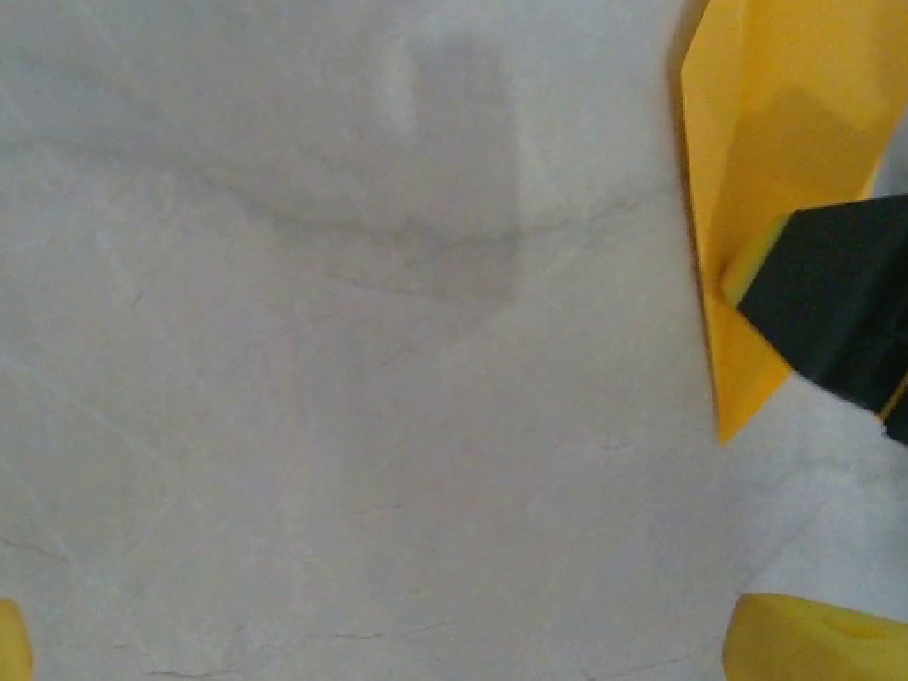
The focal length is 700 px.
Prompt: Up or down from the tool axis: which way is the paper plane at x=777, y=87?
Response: up

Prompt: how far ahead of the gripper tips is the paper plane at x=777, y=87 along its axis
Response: 212 mm

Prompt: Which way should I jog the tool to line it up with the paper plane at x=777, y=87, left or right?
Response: right

